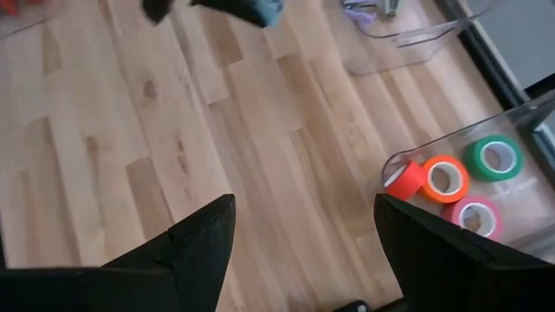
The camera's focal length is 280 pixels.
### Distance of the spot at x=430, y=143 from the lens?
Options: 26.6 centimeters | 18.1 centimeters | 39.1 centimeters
39.1 centimeters

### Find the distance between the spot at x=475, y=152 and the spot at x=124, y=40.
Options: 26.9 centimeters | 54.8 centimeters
54.8 centimeters

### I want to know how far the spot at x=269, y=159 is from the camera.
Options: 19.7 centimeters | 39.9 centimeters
39.9 centimeters

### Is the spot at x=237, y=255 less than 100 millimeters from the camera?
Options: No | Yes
No

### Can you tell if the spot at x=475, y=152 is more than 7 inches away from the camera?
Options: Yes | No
Yes

